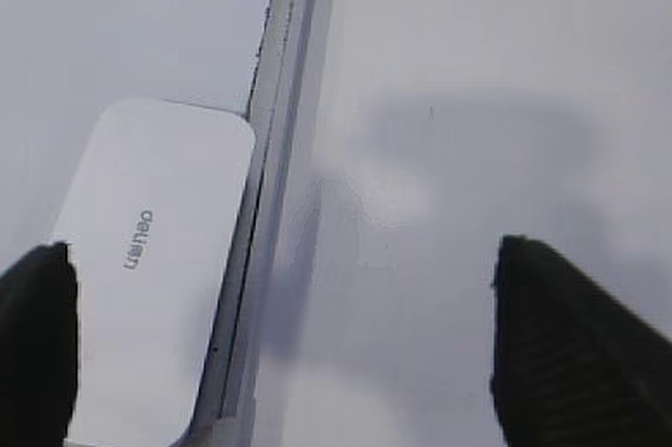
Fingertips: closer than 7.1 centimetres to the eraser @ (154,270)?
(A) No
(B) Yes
A
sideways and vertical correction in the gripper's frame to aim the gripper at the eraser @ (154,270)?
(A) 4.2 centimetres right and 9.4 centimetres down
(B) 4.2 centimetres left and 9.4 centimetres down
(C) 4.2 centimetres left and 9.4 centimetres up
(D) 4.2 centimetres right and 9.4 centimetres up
B
